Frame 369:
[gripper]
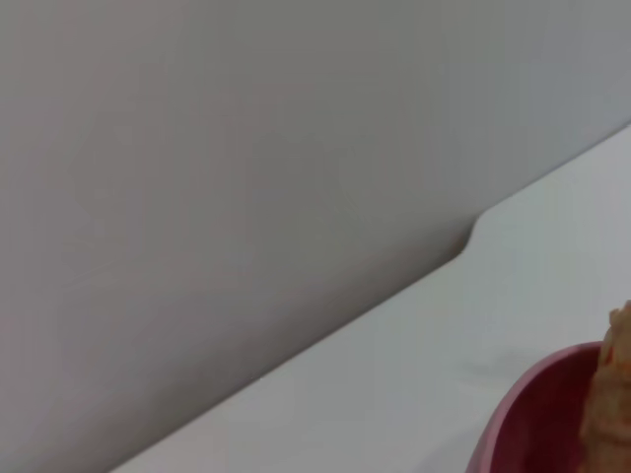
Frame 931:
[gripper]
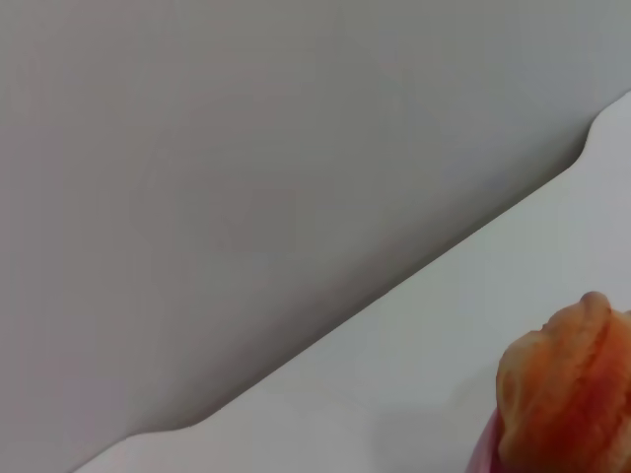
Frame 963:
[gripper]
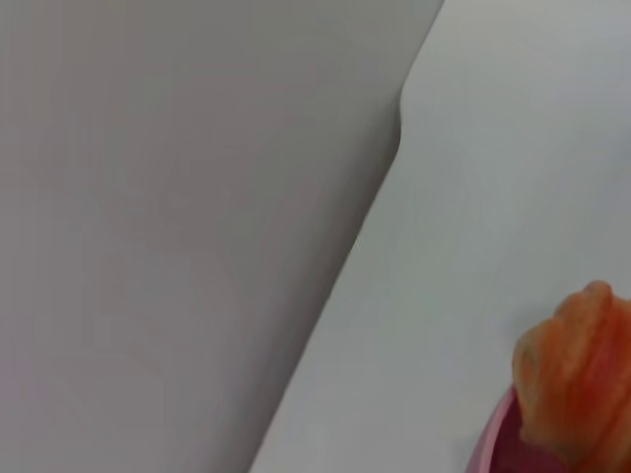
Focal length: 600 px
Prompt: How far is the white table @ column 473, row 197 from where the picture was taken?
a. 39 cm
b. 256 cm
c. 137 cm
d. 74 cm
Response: a

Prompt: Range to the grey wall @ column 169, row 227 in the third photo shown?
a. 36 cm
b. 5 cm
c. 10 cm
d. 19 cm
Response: a

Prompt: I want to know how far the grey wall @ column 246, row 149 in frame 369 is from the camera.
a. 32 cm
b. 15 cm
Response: a

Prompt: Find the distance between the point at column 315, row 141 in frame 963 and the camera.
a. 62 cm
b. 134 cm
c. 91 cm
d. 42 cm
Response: d

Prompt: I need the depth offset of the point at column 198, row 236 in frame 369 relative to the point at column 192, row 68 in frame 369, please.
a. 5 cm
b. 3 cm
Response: a

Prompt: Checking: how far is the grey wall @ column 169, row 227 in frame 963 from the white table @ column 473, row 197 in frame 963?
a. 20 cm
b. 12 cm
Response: a

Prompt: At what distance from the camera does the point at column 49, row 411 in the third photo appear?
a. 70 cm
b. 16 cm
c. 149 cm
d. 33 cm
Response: d

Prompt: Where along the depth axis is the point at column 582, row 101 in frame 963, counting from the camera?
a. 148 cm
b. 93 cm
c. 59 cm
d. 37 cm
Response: d

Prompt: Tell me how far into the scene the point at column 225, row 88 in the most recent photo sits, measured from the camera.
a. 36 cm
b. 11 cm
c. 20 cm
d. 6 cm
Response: a

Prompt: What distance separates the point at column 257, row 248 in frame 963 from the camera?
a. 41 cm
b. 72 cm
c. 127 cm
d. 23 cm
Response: a

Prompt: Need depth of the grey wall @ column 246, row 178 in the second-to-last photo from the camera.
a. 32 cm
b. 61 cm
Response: a

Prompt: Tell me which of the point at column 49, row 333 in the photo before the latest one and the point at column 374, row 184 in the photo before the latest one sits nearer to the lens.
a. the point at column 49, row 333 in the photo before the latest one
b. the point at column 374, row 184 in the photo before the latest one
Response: a

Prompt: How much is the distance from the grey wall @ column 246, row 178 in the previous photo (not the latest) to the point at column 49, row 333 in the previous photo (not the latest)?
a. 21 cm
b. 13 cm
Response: b

